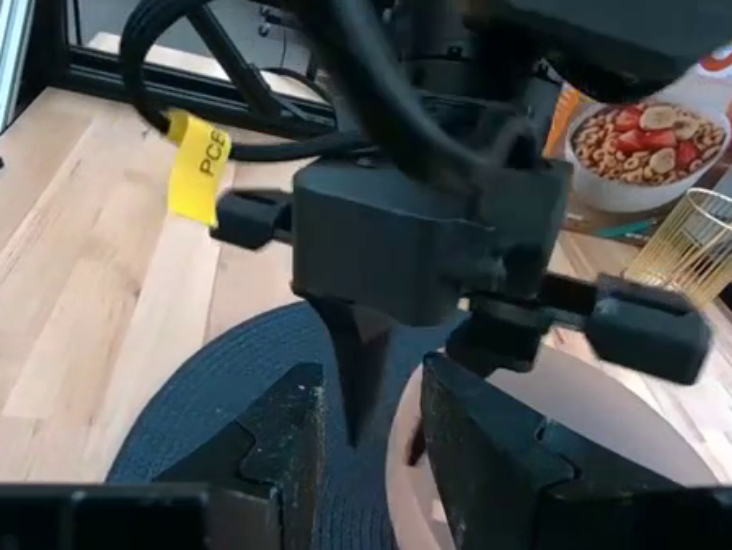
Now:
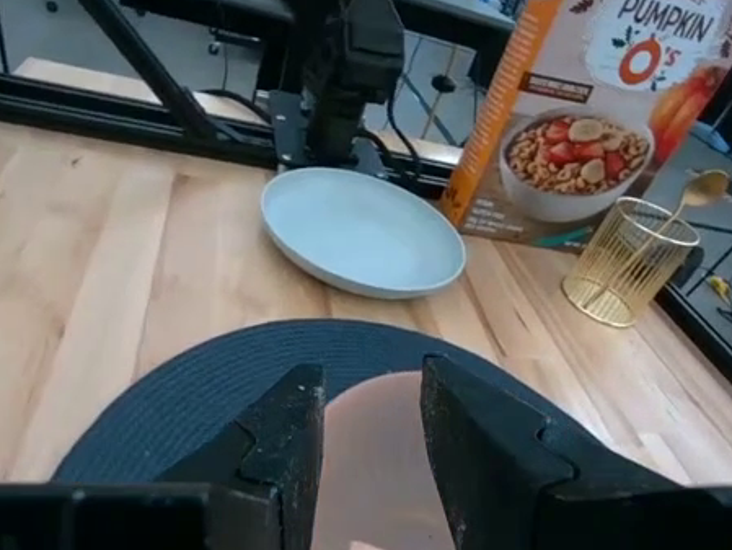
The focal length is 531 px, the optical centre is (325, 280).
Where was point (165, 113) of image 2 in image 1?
[232, 89]
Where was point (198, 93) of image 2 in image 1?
[263, 71]
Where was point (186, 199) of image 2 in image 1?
[250, 174]
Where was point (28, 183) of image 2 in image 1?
[103, 152]
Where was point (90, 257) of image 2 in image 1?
[162, 224]
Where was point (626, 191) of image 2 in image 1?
[697, 183]
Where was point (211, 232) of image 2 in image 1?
hidden
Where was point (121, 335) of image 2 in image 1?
[192, 299]
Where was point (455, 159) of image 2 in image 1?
hidden
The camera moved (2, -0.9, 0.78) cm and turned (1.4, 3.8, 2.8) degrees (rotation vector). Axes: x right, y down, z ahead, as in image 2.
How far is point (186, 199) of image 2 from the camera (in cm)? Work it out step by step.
In image 1: (250, 174)
Lens distortion: small
Corrected for the turn = (250, 174) rotated by (-1.4, -3.8, -2.8) degrees = (209, 191)
Parallax in x = 209 - 186 = 23 px
Pixels from centre = 209 - 325 = -116 px
Depth = (focal length · move right - pixels from centre · move ahead) / parallax = (531 · 2 - (-116) · 0.78) / 23 = (1062 - (-90.48)) / 23 = 1152.48 / 23 = 50.1 cm
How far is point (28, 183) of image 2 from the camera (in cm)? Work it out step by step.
In image 1: (103, 152)
Lens distortion: small
Corrected for the turn = (103, 152) rotated by (-1.4, -3.8, -2.8) degrees = (56, 174)
Parallax in x = 56 - 28 = 28 px
Pixels from centre = 56 - 325 = -269 px
Depth = (focal length · move right - pixels from centre · move ahead) / parallax = (531 · 2 - (-269) · 0.78) / 28 = (1062 - (-209.82)) / 28 = 1271.82 / 28 = 45.4 cm
